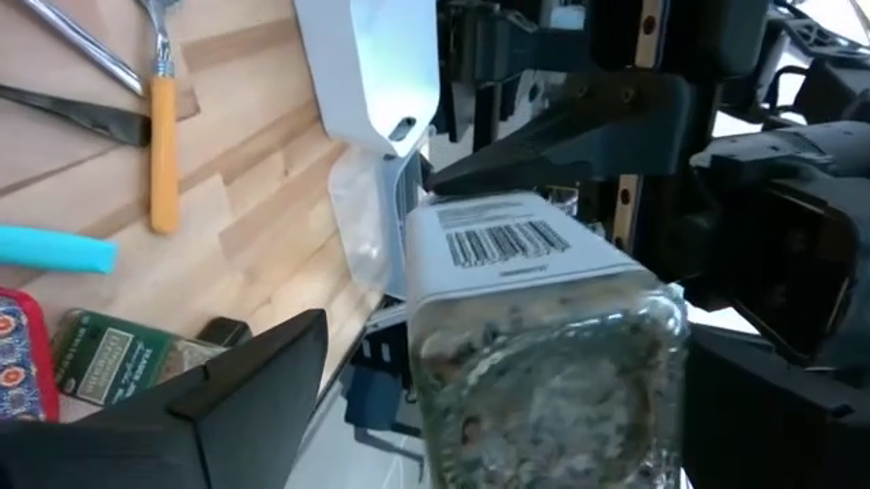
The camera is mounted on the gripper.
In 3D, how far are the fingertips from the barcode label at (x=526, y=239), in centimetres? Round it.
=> ~3 cm
